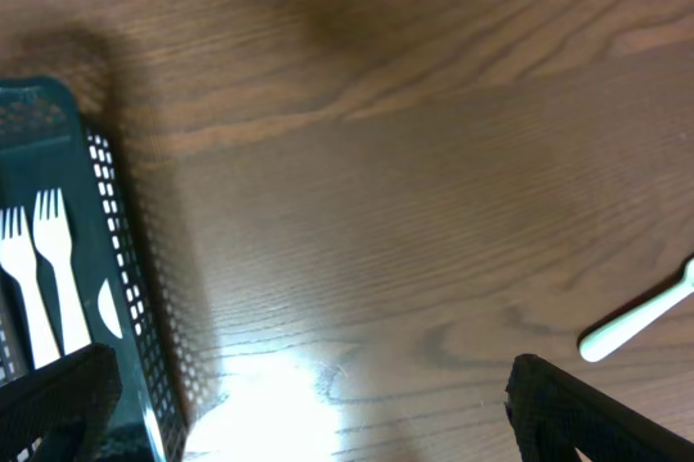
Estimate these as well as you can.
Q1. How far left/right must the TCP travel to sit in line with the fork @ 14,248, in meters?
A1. 0.224m to the left

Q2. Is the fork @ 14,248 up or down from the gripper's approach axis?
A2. down

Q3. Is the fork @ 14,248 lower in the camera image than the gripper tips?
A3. no

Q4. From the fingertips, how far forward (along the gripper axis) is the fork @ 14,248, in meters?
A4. 0.204m

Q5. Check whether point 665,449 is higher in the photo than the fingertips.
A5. no

